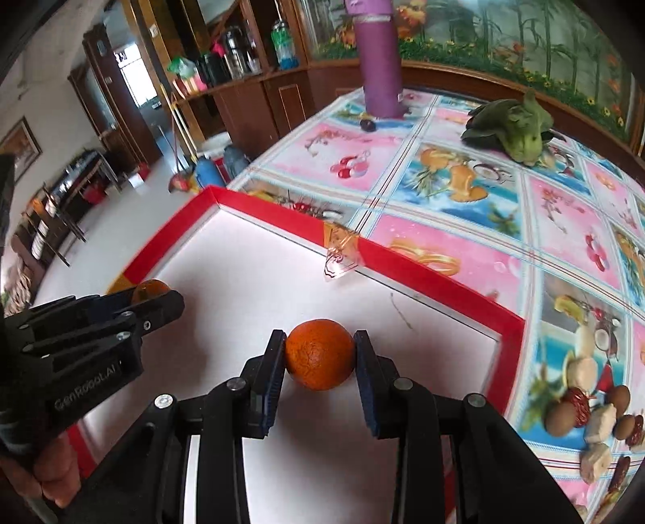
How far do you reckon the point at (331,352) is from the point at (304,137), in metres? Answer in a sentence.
A straight line from the point at (331,352) to the point at (304,137) would be 0.280 m long.
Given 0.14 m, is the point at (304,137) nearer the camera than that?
no
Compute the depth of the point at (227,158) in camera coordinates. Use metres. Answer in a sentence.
From the viewpoint of this photo, the point at (227,158) is 1.308 m away.
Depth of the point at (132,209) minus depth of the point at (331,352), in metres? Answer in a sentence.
Taking the point at (331,352) as the reference, the point at (132,209) is farther away by 1.830 m.
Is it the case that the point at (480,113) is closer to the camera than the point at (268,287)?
no
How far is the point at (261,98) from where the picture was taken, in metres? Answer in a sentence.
The estimated depth of the point at (261,98) from the camera is 1.042 m.
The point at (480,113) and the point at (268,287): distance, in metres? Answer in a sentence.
Between the point at (480,113) and the point at (268,287), the distance is 0.284 m.
